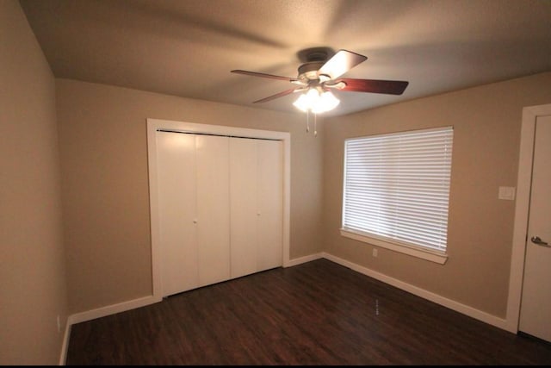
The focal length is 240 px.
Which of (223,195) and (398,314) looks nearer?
(398,314)

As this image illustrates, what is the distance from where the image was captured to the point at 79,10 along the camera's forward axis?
1251mm

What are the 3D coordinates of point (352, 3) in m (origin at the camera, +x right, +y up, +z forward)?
(0.38, 0.89, 1.19)

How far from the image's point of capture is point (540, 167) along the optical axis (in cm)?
204

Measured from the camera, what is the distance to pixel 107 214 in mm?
2389

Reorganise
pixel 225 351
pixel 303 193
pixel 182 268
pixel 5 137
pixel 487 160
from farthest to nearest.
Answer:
pixel 303 193
pixel 182 268
pixel 487 160
pixel 225 351
pixel 5 137

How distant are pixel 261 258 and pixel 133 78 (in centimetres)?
261

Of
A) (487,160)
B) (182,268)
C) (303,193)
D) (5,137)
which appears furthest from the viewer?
(303,193)

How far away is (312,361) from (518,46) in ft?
8.44

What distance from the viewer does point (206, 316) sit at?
2387mm

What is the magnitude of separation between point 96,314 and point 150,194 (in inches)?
49.6

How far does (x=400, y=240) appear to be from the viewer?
9.89 feet

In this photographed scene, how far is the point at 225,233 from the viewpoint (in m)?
3.14

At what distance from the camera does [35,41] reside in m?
1.50

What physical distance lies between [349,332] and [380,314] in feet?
1.60

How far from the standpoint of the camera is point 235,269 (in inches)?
127

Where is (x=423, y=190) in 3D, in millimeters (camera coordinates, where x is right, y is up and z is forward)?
(1700, -79, 2785)

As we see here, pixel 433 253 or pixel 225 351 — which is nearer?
pixel 225 351

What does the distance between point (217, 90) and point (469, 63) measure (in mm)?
2174

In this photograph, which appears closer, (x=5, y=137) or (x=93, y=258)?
(x=5, y=137)

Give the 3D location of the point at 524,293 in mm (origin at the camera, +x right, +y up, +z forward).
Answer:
(2199, -965, 2135)

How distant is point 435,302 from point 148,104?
3.76 m

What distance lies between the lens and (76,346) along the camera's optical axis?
6.46 feet
